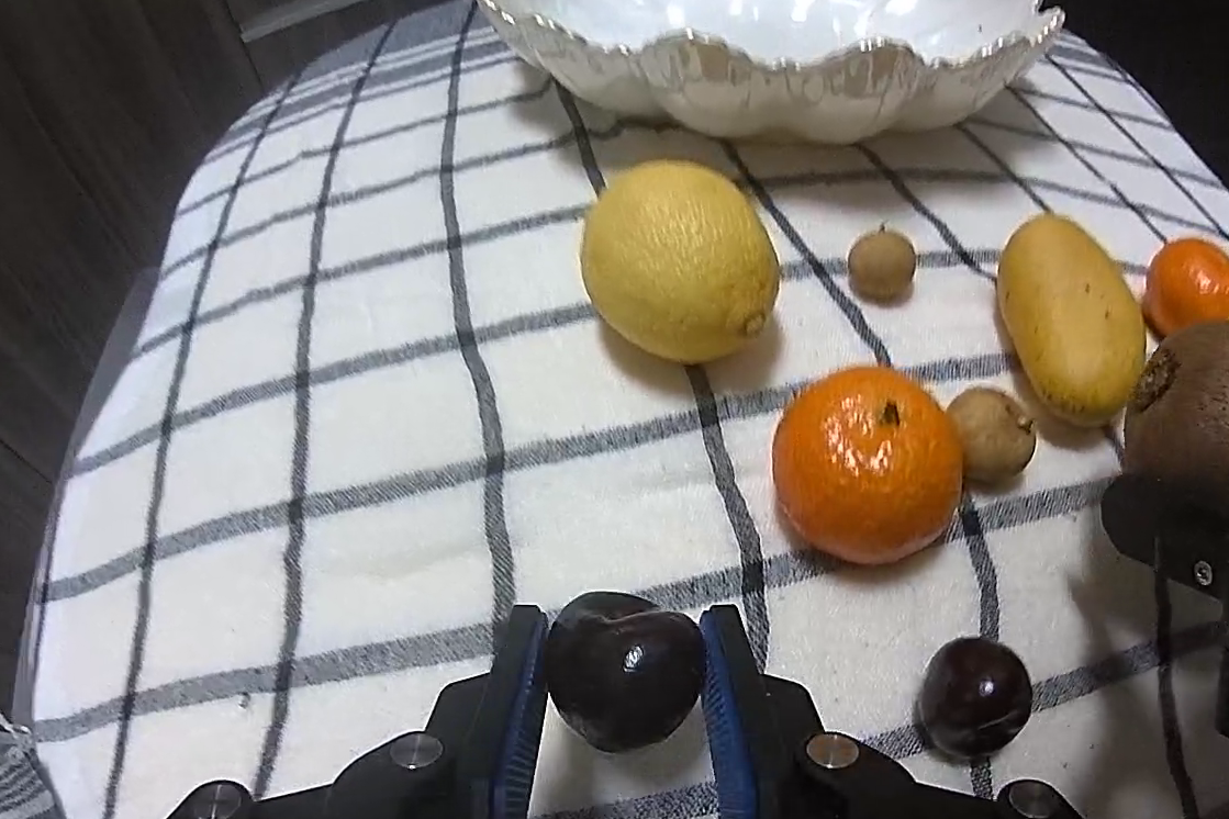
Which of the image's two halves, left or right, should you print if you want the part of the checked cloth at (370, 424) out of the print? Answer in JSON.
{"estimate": "right"}
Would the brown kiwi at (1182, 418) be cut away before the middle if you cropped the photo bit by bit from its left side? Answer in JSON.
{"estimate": "no"}
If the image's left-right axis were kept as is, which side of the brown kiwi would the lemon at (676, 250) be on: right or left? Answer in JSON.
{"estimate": "left"}
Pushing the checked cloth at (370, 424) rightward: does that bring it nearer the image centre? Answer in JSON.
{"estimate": "yes"}
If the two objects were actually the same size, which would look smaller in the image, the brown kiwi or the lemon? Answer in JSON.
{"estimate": "the lemon"}
